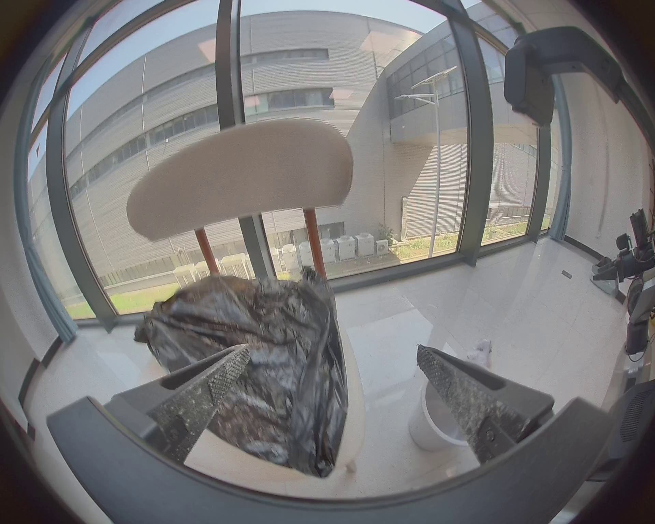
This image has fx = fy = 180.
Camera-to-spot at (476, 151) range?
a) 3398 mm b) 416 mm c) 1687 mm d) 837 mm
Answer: d
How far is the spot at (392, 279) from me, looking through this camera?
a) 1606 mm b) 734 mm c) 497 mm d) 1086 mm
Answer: d
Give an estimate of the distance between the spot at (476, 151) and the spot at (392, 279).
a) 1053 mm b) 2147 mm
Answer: a
